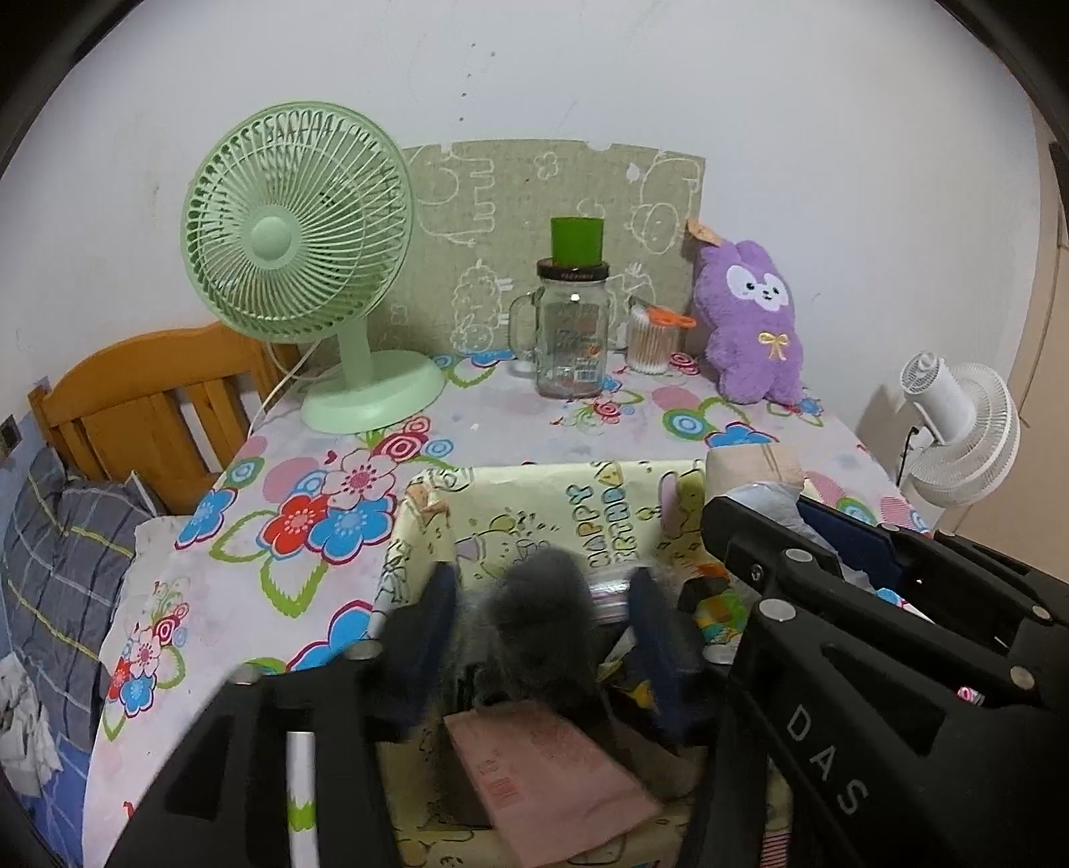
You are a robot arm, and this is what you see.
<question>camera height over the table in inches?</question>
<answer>8.3</answer>
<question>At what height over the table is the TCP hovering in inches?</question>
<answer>4.0</answer>
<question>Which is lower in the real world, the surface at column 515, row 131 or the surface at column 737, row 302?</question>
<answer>surface at column 737, row 302</answer>
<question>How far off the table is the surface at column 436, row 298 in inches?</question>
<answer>3.1</answer>
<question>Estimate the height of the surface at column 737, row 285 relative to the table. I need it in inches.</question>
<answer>4.8</answer>
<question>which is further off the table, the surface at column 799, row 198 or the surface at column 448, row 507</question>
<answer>surface at column 799, row 198</answer>
